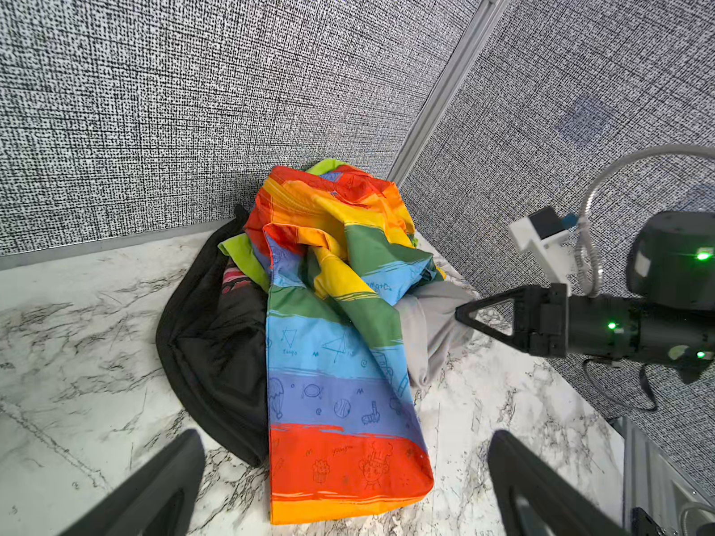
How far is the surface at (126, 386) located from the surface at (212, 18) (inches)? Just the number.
15.3
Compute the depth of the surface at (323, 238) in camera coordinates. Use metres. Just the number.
0.363
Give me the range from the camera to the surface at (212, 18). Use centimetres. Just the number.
34.1
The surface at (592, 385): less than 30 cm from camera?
no
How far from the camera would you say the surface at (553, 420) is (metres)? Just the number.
0.544
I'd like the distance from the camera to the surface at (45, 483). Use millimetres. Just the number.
222
